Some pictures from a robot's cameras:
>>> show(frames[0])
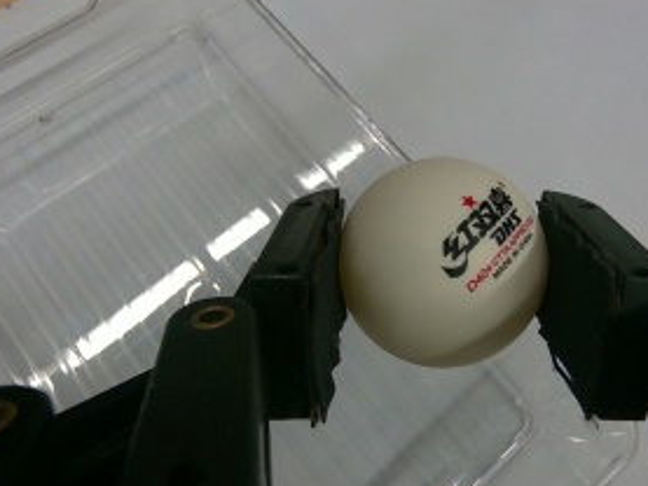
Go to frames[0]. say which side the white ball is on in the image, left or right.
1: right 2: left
1: right
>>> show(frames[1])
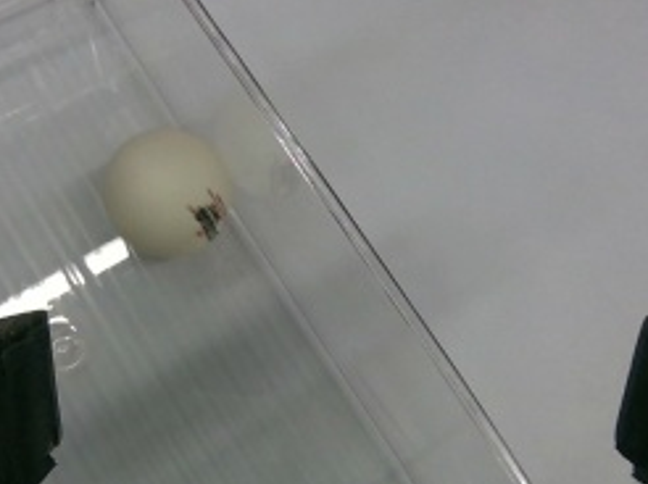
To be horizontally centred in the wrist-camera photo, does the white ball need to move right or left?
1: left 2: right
2: right
